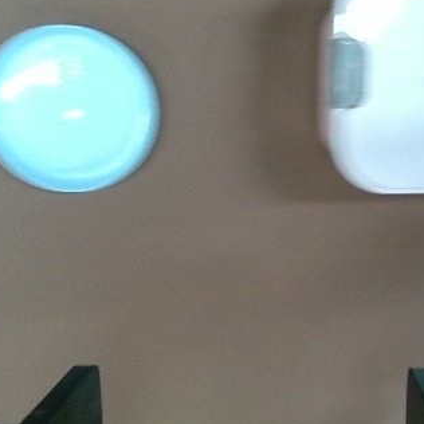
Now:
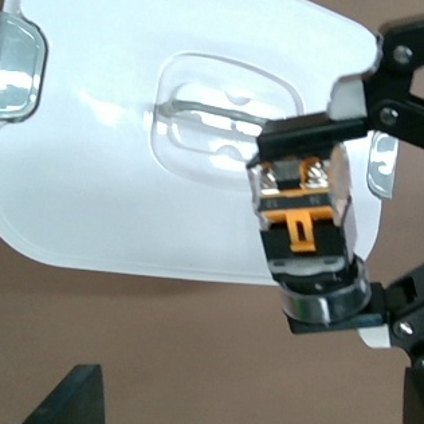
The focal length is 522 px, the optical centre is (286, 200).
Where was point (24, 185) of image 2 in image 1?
[366, 146]
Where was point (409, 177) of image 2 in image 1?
out of view
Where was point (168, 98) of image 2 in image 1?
out of view
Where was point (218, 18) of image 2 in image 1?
out of view
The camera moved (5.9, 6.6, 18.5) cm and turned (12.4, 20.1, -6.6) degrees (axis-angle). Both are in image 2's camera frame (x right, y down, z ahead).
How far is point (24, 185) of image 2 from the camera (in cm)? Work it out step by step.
In image 1: (366, 146)
Lens distortion: small
With the camera's turn undone = (366, 146) rotated by (-12.4, -20.1, 6.6) degrees = (180, 259)
Shift in x = 180 - 24 = 156 px
Pixels from centre = 180 - 286 = -106 px
Depth = (focal length * move right - pixels from centre * move ahead) / shift = (522 * 5.9 - (-106) * 18.5) / 156 = (3079.8 - (-1961)) / 156 = 5040.8 / 156 = 32.3 cm
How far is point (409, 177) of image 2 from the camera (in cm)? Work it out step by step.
In image 1: out of view, so can't triangulate
Estimated depth ~ 69.9 cm
